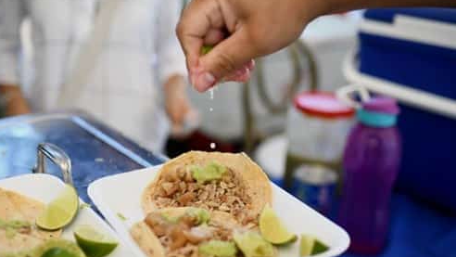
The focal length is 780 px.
How far away does the glass jar sit from the point where this was shot in cm? No need to be exact. Number only.
Answer: 113
How far away does the purple water bottle sit from the point where this was shot in cm? No need to be exact. Number only.
Answer: 99
How far away does the jar lid at (323, 105) sit from the point where this was shot in cm? No need to be exact. Number only.
Answer: 106
How far away does the white foam plate at (285, 205) sit from the point where this was shot in cm? No need to be exact. Number only.
Answer: 68
How far away does the surface at (115, 114) sit from the point where this was shot in cm? No need to be exact. Number only.
Answer: 115
How far away does the surface at (355, 226) sit from the point where this was shot in cm? No need to be exact. Number only.
Answer: 101
